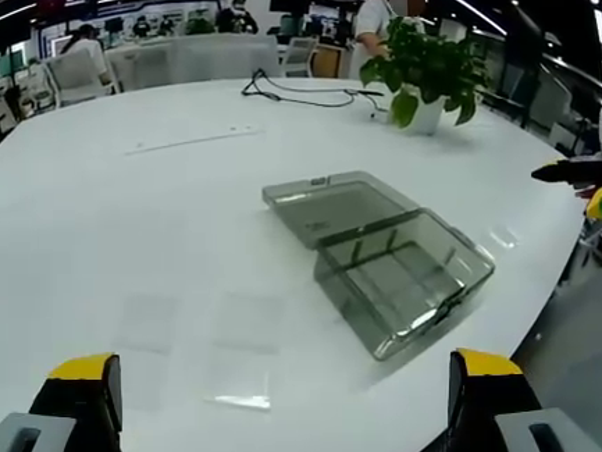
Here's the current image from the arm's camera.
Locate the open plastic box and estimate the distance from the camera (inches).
[402, 273], 12 inches
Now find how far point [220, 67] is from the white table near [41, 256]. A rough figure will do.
roughly 42 inches
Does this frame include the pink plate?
No
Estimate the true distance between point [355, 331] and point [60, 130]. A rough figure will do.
About 33 inches apart.
